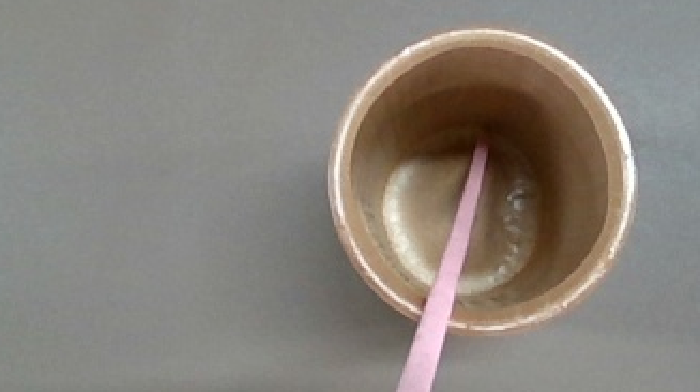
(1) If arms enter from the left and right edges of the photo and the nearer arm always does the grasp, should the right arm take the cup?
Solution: yes
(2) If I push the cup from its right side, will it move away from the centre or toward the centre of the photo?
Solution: toward the centre
